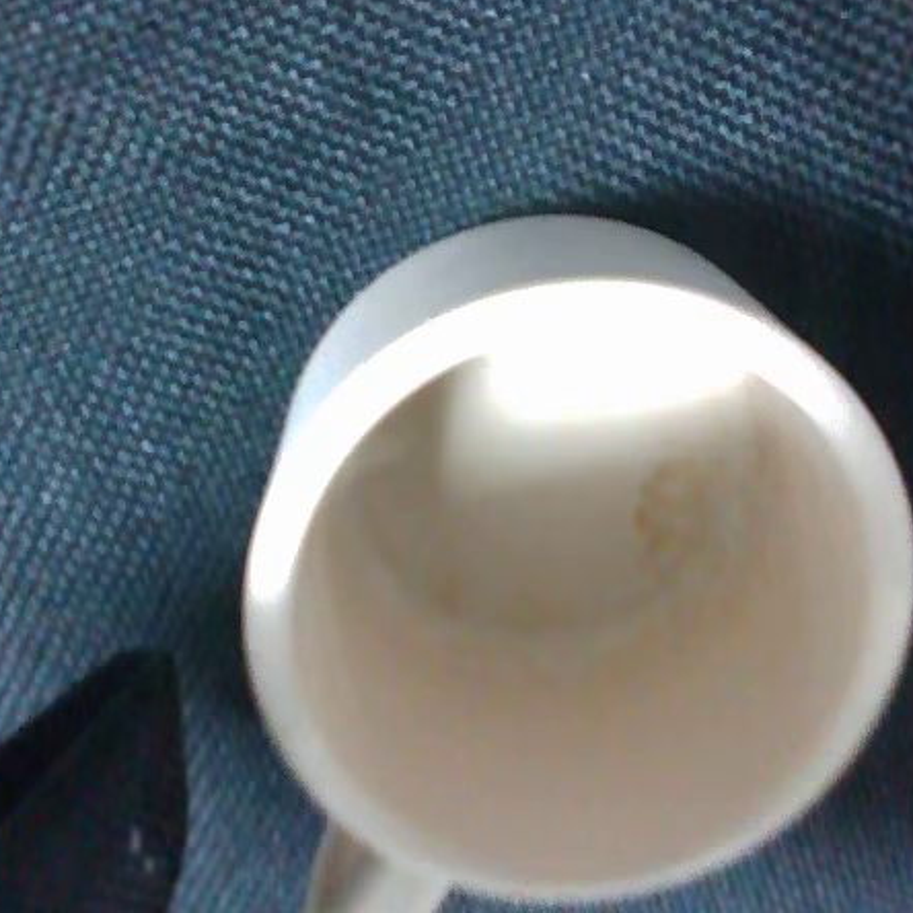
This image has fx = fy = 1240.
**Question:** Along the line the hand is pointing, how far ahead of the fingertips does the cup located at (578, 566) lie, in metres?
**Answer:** 0.015

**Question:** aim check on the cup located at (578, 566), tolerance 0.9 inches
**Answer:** yes

